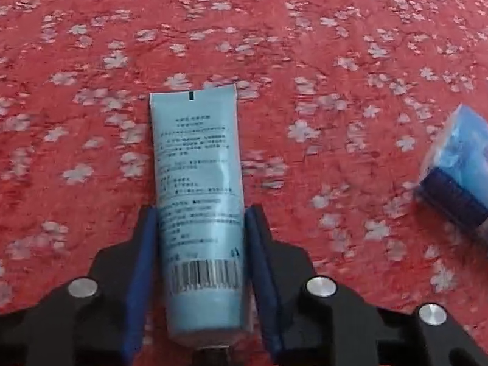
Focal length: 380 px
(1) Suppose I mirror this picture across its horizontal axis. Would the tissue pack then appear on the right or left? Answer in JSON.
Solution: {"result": "right"}
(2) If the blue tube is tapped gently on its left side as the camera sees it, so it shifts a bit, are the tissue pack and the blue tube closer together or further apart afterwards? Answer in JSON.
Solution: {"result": "closer together"}
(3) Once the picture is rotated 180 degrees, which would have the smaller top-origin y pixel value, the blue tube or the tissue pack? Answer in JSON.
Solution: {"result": "the tissue pack"}
